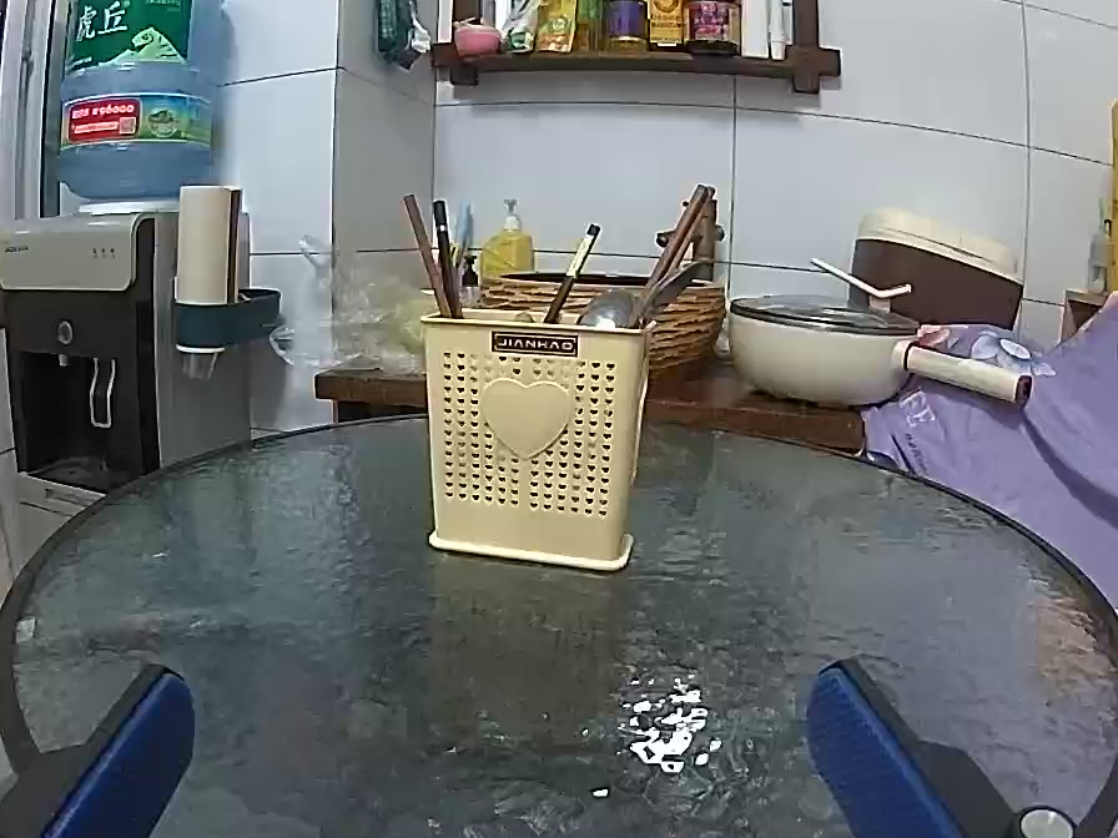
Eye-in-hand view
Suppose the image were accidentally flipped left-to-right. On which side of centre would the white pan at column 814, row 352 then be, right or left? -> left
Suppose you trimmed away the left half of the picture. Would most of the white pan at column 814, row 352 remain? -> yes
